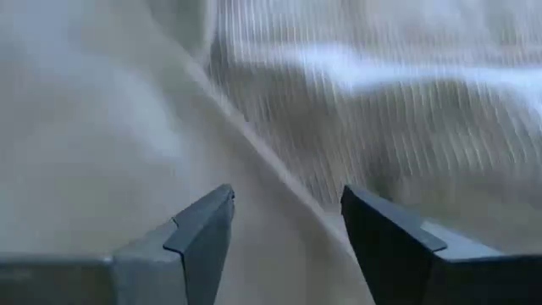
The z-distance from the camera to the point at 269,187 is 6.1 inches.
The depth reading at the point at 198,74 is 6.7 inches.
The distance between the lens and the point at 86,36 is 6.7 inches.
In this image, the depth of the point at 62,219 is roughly 5.6 inches.
